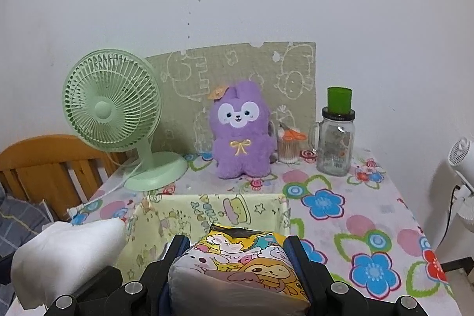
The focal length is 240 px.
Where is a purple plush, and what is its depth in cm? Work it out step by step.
Location: (243, 146)
Edge pixels: (212, 132), (267, 127)
Apparent span = √((267 - 212)² + (132 - 127)²) = 55 px
True span ≈ 12.3 cm
Distance from the camera = focal length × true span / apparent span = 240 × 12.3 / 55 = 53.7 cm
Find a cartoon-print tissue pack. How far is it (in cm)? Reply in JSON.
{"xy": [234, 284], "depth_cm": 7.2}
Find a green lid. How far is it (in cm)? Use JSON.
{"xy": [339, 96], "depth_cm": 42.5}
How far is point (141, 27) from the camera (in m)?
0.498
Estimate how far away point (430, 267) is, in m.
0.262
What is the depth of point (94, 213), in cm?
47.0
